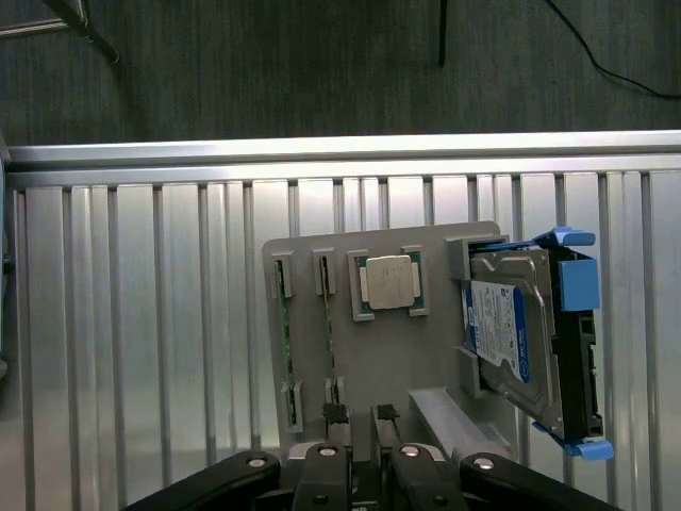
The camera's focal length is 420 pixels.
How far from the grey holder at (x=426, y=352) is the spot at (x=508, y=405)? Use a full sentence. The direct distance between the spot at (x=508, y=405) and the grey holder at (x=426, y=352) works out to 8.7cm.
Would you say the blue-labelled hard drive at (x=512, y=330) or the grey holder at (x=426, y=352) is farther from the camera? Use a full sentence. Of the blue-labelled hard drive at (x=512, y=330) and the grey holder at (x=426, y=352), the one sitting further away is the grey holder.
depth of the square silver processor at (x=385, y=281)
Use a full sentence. The distance between the lens and the square silver processor at (x=385, y=281) is 34.9cm.
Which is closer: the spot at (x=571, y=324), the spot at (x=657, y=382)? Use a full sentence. Comparing the spot at (x=571, y=324) and the spot at (x=657, y=382), the smaller distance from the camera belongs to the spot at (x=571, y=324).
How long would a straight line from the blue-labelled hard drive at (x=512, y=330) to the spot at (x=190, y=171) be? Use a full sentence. Taking depth into account, the blue-labelled hard drive at (x=512, y=330) and the spot at (x=190, y=171) are 28.8cm apart.
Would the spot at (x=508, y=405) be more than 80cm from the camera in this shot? no
